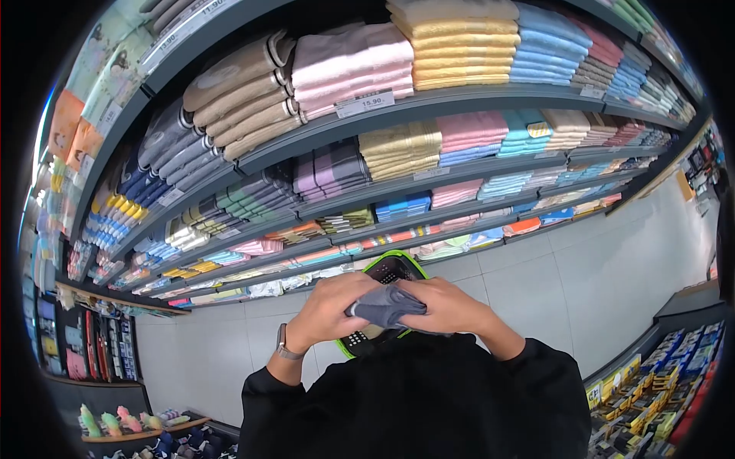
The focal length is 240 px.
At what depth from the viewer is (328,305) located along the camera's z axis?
268mm

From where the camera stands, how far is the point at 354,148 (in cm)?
55.7

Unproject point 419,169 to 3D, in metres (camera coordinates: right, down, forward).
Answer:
(0.109, -0.202, 0.596)

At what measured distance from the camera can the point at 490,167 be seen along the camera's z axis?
0.627 meters

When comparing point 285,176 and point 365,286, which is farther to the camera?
point 285,176

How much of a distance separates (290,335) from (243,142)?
357 mm

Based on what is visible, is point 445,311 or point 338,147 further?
point 338,147

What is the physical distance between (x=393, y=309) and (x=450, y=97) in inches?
14.38

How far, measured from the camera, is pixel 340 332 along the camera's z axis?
28.1cm

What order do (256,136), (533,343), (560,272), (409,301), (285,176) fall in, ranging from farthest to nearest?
(560,272) > (285,176) > (256,136) > (533,343) > (409,301)

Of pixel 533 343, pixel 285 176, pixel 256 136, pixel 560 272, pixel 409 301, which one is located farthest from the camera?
pixel 560 272

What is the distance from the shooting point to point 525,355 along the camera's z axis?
31.0 centimetres

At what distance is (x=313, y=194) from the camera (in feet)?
2.010

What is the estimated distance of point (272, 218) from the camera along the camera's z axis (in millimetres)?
655

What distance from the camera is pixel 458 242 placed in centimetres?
124.5

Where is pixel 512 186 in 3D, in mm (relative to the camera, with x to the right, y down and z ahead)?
(500, -217, 755)

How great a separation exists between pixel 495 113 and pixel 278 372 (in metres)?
0.739

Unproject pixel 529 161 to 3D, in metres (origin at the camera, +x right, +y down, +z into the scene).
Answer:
(0.475, -0.263, 0.594)

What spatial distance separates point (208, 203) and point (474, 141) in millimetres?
741

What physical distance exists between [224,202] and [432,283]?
53.1 cm

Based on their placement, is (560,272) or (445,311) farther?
(560,272)

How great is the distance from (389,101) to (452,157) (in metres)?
0.287

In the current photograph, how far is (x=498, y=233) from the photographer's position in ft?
4.147
